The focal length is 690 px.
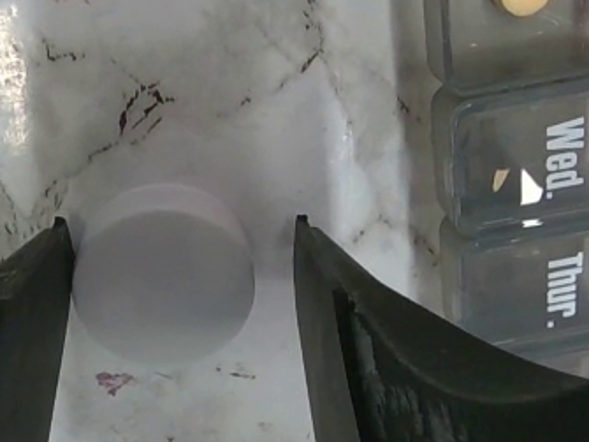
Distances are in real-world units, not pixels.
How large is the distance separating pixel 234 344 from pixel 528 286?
0.067m

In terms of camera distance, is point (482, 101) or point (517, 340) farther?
point (517, 340)

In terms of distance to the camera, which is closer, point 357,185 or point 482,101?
point 482,101

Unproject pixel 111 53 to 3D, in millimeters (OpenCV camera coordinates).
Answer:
(-36, -33, 132)

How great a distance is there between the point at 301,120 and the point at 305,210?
0.021 meters

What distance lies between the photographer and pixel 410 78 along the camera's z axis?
144mm

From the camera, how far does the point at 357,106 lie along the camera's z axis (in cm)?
14.6

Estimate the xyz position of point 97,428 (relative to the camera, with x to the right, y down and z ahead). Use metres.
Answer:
(-0.049, 0.052, 0.173)

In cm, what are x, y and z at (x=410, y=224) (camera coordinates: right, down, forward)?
(2.6, 0.0, 16.0)

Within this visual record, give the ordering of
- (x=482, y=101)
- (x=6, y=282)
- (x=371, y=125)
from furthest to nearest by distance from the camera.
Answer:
(x=371, y=125), (x=482, y=101), (x=6, y=282)

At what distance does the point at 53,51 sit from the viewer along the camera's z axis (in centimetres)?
13.0

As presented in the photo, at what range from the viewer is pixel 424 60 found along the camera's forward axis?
14.3 cm

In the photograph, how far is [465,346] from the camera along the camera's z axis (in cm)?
8.8

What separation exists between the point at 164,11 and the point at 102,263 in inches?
2.01

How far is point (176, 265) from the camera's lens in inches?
5.41

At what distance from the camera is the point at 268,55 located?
0.138 meters

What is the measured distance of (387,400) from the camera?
79 millimetres

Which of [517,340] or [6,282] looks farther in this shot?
[517,340]

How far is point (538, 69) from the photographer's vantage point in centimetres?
13.0

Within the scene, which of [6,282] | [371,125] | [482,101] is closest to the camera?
[6,282]

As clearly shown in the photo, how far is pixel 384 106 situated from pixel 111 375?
0.295 ft

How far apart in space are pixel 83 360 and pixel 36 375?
0.157 ft

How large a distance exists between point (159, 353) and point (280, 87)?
0.061m
